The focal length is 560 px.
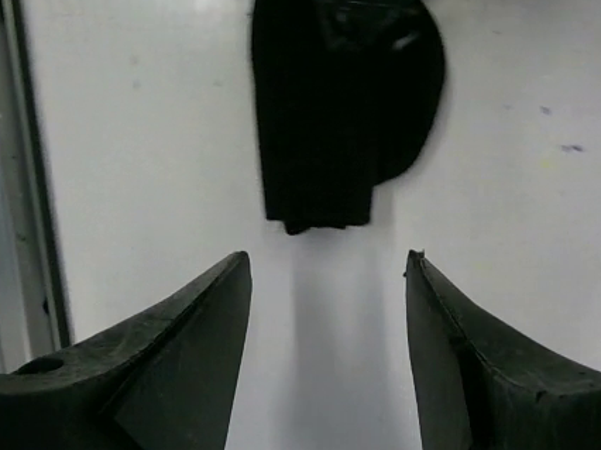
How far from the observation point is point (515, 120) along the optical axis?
7.11 inches

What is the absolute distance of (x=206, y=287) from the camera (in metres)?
0.12

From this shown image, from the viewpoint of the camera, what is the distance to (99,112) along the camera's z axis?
0.629ft

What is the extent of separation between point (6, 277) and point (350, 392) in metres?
0.13

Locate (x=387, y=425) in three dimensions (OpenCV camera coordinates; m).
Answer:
(0.033, 0.075, 0.209)

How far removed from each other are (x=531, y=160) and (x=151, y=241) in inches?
5.31

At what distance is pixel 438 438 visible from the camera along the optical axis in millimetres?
96

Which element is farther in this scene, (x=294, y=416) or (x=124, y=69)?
(x=294, y=416)

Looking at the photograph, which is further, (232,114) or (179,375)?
(232,114)

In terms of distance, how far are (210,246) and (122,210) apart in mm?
33

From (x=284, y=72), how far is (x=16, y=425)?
0.13 m

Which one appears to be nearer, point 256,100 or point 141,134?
point 256,100

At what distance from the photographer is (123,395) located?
0.07 m

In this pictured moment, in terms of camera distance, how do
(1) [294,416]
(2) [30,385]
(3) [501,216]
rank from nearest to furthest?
1. (2) [30,385]
2. (3) [501,216]
3. (1) [294,416]

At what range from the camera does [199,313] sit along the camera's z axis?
0.10 metres

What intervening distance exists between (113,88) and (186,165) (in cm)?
3.5

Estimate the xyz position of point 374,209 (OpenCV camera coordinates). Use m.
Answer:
(0.026, -0.005, 0.192)

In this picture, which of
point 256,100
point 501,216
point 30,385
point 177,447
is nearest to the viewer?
point 30,385

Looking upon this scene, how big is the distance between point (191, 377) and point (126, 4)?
0.445ft

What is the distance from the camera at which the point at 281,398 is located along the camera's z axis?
0.689ft

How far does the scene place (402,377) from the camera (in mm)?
204

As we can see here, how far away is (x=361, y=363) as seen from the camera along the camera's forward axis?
8.04 inches

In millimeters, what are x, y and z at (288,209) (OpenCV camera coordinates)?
(-3, -5, 167)
